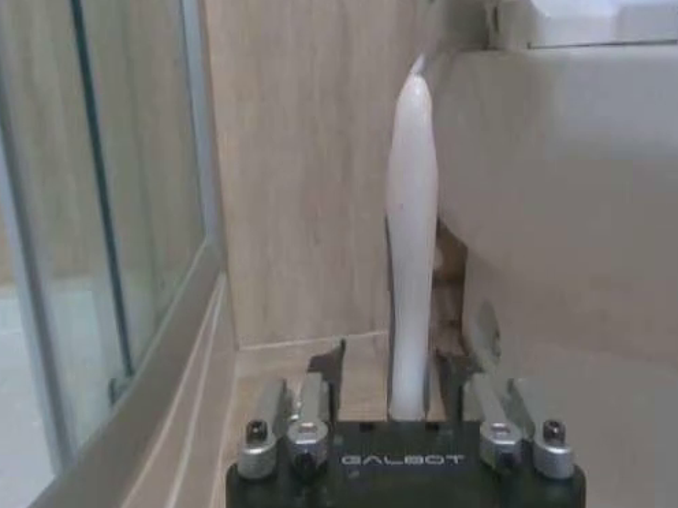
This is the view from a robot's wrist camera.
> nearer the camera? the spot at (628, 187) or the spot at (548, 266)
The spot at (628, 187) is nearer the lens.
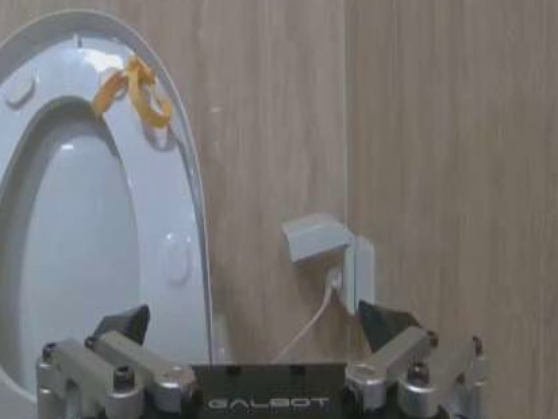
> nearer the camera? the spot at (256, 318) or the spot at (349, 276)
The spot at (349, 276) is nearer the lens.
